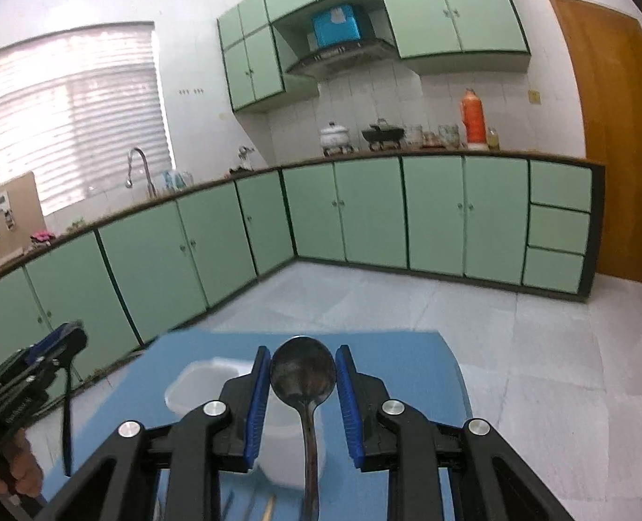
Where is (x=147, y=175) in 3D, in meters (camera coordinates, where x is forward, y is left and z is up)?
(1.655, 1.171, 0.608)

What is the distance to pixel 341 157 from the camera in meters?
1.78

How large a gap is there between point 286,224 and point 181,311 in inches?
41.93

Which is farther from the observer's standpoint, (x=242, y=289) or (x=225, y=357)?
(x=242, y=289)

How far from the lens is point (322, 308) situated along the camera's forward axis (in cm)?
161.6

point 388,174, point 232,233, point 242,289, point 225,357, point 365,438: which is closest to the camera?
point 365,438

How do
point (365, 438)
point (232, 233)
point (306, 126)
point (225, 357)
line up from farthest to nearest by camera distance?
point (306, 126), point (232, 233), point (225, 357), point (365, 438)

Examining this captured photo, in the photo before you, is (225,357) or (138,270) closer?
(225,357)

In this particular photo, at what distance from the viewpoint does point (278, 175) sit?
6.938 feet

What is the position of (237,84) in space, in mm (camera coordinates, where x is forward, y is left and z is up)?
(2119, 696, 1571)

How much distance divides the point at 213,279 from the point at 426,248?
1.32m

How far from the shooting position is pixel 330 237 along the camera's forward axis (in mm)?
2089

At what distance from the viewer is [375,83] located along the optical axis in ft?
6.31

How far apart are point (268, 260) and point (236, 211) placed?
468mm

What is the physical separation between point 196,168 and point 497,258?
7.266ft

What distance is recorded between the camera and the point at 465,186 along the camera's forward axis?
1.39m

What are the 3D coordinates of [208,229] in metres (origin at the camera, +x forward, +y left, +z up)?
(1.646, 0.677, 0.197)

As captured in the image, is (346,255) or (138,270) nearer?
(138,270)

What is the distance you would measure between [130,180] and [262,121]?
155.9 centimetres

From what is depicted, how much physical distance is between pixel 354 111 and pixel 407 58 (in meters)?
0.83

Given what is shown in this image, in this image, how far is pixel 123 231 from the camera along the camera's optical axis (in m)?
1.23

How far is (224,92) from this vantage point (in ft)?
7.16

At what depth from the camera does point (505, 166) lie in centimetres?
120.6
